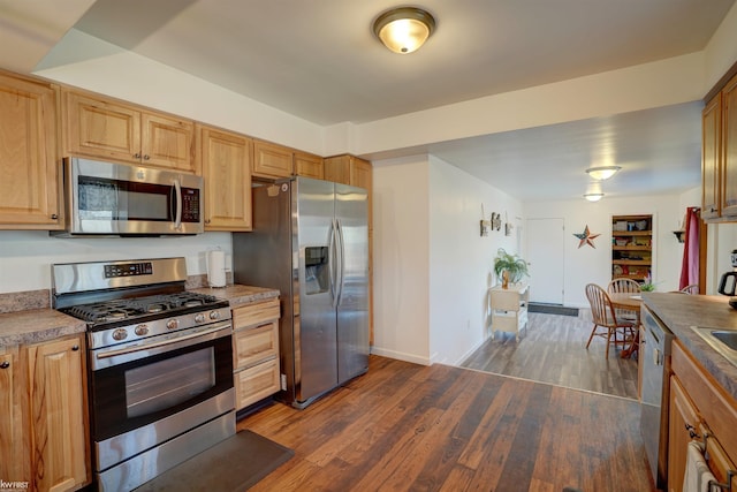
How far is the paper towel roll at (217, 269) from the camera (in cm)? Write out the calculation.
Endpoints: (215, 250), (217, 287)
Actual size: about 30.5 cm
Apparent size = sqrt((217 - 215)^2 + (287 - 250)^2) = 37 px
Focal length: about 350 px
Distance = focal length * actual size / apparent size = 350 * 30.5 / 37 = 288.5 cm
